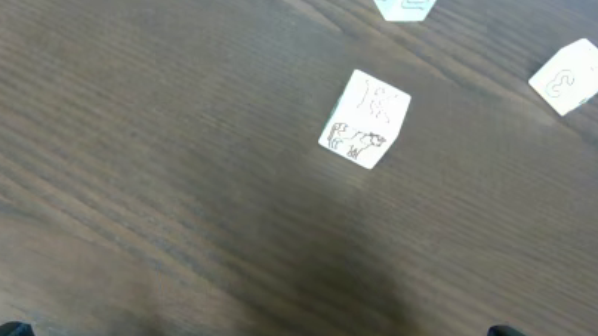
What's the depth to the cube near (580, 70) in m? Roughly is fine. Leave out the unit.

0.28

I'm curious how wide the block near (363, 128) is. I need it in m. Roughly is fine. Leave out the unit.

0.03

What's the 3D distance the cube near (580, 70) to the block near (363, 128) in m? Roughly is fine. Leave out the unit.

0.16

